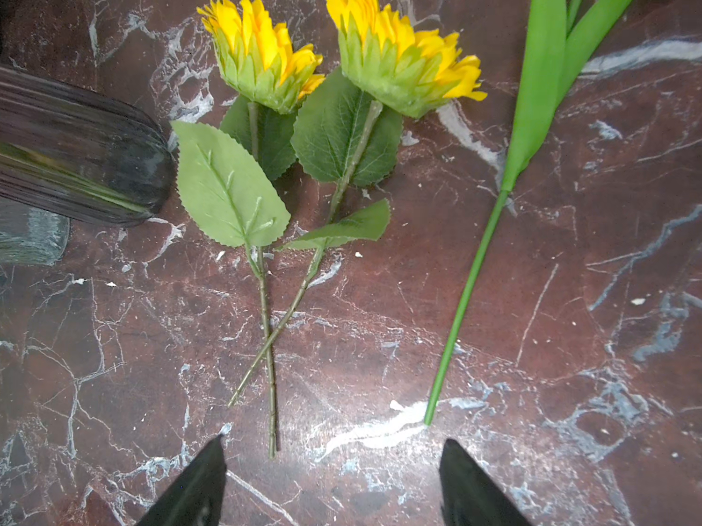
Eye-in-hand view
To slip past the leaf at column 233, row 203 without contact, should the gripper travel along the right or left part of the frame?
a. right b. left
a
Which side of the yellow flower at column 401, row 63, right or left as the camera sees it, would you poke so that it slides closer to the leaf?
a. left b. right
b
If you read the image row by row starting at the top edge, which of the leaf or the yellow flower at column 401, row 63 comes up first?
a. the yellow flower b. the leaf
a
